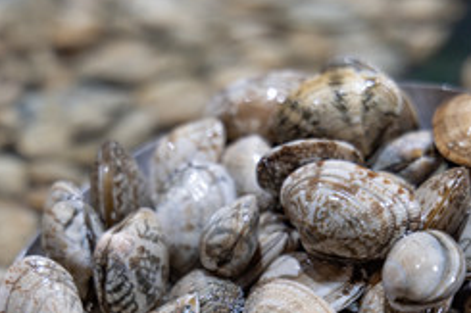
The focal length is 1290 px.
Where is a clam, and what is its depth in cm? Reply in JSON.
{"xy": [345, 108], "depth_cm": 40.5}
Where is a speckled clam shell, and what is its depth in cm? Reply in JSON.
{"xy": [348, 210], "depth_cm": 37.4}
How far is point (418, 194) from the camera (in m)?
0.390
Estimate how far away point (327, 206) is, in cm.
37.6
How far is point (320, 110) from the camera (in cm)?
40.6
